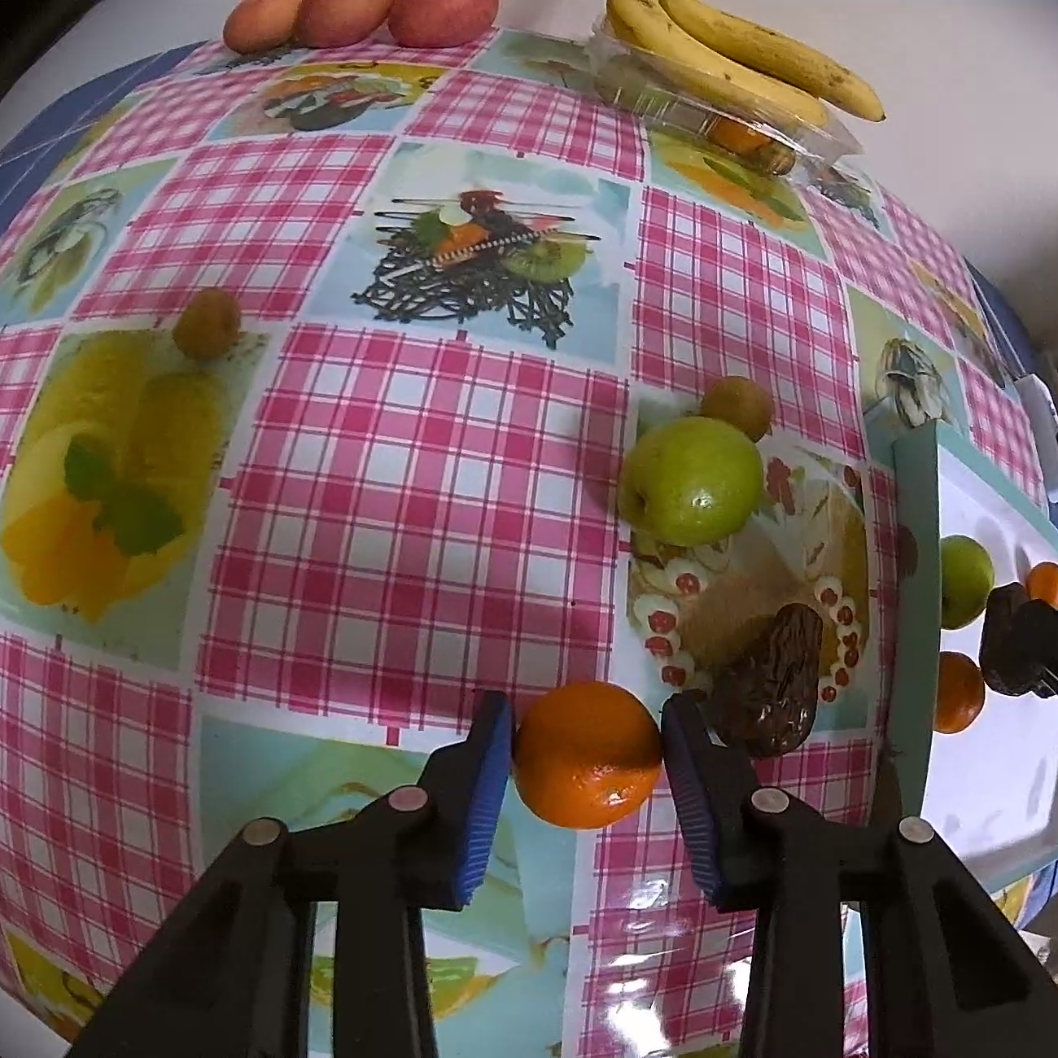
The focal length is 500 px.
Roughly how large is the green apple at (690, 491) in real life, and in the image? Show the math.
Real size ≈ 3.8 cm
Edges: (687, 548), (696, 415)
Size in the image = sqrt((696 - 687)^2 + (548 - 415)^2) = 133 px
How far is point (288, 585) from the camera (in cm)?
12.0
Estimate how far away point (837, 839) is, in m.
0.067
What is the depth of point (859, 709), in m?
0.172
